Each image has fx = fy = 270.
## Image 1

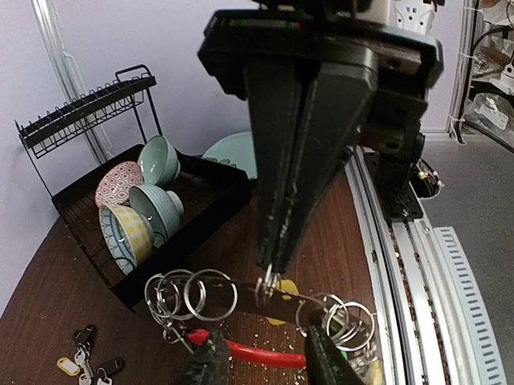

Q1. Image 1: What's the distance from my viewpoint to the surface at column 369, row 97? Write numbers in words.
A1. Eight centimetres.

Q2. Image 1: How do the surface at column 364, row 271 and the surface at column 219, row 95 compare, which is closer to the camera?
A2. The surface at column 364, row 271.

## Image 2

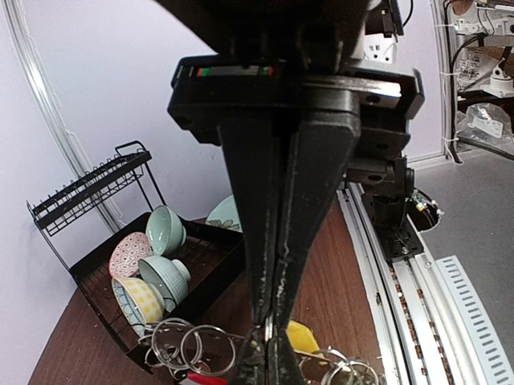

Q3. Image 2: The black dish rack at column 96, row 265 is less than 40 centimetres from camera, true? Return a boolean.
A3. False

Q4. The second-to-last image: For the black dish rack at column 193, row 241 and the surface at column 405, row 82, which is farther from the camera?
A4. The black dish rack at column 193, row 241.

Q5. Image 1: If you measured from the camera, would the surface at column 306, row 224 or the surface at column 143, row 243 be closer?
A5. The surface at column 306, row 224.

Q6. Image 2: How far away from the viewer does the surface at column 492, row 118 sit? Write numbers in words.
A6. Fifty-seven centimetres.

